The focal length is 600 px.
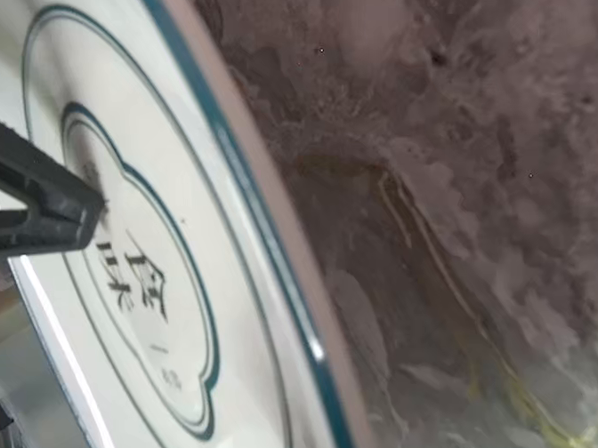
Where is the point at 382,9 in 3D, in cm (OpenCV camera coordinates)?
(1.5, -3.7, 10.8)

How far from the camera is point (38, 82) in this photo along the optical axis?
5.39 inches

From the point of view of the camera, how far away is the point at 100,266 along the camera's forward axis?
0.535ft

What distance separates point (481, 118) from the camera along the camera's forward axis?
0.340 feet

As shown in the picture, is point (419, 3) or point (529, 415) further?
point (529, 415)

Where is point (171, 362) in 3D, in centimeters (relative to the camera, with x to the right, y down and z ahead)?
(-3.1, 3.0, 14.3)

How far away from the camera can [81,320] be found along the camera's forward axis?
18.1cm

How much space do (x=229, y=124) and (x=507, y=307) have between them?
76mm

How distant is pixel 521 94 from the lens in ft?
0.319

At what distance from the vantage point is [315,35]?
122 millimetres

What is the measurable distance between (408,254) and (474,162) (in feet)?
0.091

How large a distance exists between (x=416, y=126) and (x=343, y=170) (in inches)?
0.91

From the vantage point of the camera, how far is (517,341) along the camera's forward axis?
4.67 inches

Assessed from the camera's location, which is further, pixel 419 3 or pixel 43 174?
pixel 43 174

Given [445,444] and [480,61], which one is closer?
[480,61]

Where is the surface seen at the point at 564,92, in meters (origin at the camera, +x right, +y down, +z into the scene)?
(0.040, -0.019, 0.092)

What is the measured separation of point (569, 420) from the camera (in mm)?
118

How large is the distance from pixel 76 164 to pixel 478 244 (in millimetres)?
95

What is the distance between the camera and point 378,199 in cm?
12.8

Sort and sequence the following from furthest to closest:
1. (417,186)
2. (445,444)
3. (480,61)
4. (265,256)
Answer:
(445,444) → (417,186) → (480,61) → (265,256)

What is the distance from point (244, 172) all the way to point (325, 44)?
6.7 centimetres

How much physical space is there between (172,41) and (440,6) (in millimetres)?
56

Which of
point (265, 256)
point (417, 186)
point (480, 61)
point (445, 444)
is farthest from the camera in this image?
point (445, 444)
